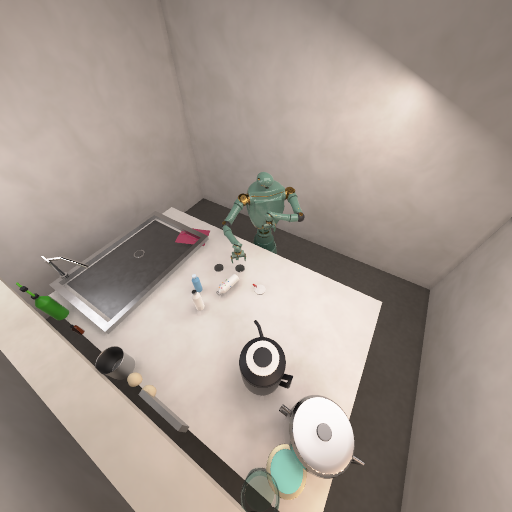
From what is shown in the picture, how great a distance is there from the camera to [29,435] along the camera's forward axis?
1.468 m

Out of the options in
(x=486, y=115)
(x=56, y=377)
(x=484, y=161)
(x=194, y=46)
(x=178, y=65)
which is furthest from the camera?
(x=178, y=65)

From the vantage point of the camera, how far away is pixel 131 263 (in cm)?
223.8

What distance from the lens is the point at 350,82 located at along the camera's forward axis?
2.023 meters

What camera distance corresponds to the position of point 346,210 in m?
2.892

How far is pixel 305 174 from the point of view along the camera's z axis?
286.6 cm

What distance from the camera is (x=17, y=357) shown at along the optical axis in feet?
3.535

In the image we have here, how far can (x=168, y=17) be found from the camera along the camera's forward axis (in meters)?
2.495

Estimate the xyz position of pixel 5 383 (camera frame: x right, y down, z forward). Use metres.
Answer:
(-2.033, 1.035, 1.800)

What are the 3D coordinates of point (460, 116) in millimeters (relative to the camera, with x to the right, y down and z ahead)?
(1657, -1130, 1796)

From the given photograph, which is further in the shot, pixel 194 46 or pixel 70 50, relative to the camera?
pixel 194 46

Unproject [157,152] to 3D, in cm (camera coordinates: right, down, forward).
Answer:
(-139.1, -146.2, 313.2)

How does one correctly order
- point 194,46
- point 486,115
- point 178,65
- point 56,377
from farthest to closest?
point 178,65 → point 194,46 → point 486,115 → point 56,377

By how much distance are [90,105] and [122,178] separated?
79.8 cm

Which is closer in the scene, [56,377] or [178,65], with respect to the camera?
[56,377]

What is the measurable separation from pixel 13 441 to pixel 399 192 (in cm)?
367.0

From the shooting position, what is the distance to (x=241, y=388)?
1.529 m

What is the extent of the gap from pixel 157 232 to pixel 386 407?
117.29 inches

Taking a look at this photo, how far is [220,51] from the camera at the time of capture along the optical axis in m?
2.439

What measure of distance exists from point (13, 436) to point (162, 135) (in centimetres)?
328.8

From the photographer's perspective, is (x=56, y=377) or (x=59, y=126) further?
(x=59, y=126)

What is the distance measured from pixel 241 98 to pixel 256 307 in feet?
8.053

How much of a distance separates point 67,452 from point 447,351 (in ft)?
10.520
